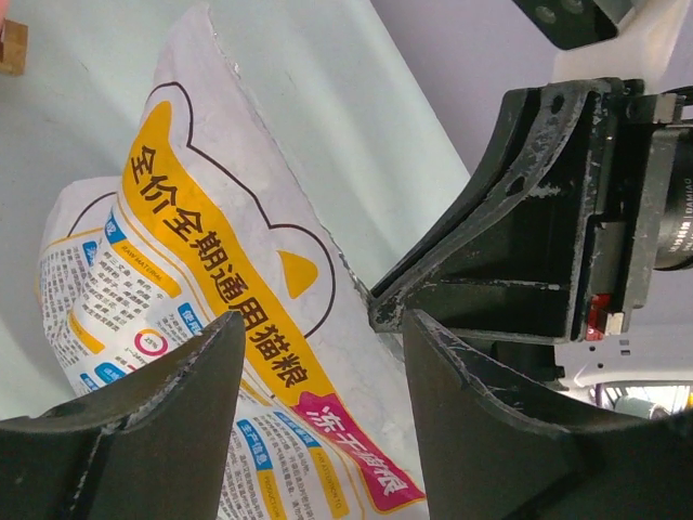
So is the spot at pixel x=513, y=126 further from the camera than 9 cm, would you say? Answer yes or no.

Yes.

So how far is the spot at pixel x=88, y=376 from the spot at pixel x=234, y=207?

Approximately 14.6 cm.

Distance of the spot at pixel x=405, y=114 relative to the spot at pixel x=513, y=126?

Approximately 52.8 cm.

